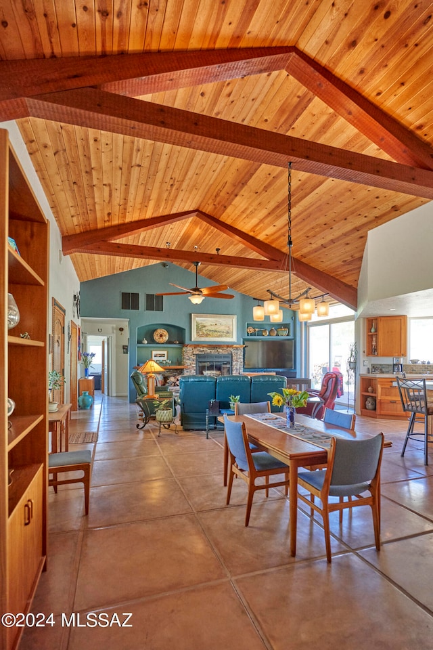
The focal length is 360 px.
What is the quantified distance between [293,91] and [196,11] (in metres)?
1.58

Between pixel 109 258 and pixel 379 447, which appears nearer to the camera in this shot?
pixel 379 447

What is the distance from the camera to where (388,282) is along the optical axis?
17.9 feet

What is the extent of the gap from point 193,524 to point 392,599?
1.43 meters

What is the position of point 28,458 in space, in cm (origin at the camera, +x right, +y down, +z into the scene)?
(-115, 81, 220)

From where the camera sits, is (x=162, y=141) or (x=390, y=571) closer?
(x=390, y=571)

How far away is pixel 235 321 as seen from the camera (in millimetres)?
11195

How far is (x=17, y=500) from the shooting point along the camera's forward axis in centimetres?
169

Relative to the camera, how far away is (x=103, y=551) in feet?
8.11

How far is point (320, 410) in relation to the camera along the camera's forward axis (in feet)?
19.3

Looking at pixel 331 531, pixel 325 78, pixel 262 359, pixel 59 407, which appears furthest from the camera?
pixel 262 359

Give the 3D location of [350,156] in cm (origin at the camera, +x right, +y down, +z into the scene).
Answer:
(123, -154, 331)

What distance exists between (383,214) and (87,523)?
5294 millimetres

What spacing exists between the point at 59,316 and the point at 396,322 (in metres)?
6.37

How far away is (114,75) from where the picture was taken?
253 cm

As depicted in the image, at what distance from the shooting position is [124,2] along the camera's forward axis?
2.18m

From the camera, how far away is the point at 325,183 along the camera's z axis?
196 inches

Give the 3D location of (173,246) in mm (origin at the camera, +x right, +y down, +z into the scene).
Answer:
(-1121, -2056, 9430)

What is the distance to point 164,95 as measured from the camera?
134 inches

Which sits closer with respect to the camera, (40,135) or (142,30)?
(142,30)

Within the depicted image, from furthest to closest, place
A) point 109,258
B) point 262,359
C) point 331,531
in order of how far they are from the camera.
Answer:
point 262,359 → point 109,258 → point 331,531

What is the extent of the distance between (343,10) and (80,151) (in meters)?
2.62

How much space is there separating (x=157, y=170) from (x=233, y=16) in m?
2.35
